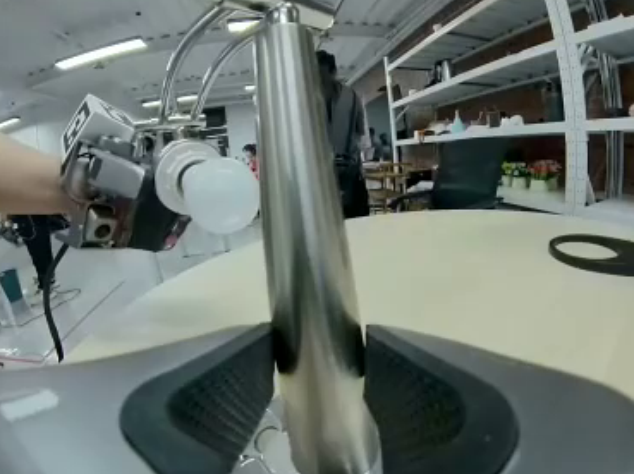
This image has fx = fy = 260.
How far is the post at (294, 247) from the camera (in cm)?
10.3
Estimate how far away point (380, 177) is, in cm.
287.6
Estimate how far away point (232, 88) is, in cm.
399.8
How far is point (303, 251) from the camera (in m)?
0.099
